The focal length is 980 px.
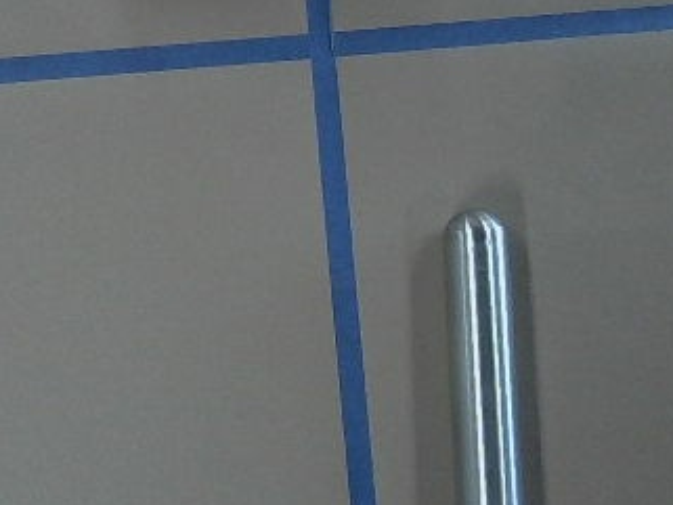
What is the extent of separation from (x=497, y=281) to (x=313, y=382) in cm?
8.0

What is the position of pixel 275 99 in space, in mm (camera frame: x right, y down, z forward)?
(-24, -60, 377)

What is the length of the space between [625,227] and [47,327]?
0.748 feet

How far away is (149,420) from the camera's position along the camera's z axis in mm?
376

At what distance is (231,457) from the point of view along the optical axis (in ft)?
1.243

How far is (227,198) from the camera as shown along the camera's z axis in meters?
0.376

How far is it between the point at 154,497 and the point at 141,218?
107mm

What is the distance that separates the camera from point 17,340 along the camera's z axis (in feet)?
1.220

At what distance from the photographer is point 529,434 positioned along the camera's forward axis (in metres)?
0.387

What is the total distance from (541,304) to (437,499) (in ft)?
0.280

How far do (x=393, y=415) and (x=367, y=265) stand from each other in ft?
0.193

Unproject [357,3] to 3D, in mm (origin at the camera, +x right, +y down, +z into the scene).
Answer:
(8, -98, 378)

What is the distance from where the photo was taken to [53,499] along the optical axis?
375 millimetres

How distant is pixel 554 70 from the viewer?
1.261 feet

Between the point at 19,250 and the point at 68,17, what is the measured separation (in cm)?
9.2

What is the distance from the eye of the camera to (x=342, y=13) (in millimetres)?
378

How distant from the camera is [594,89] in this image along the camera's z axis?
386 millimetres

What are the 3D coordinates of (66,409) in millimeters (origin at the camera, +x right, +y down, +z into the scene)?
(-103, 60, 374)
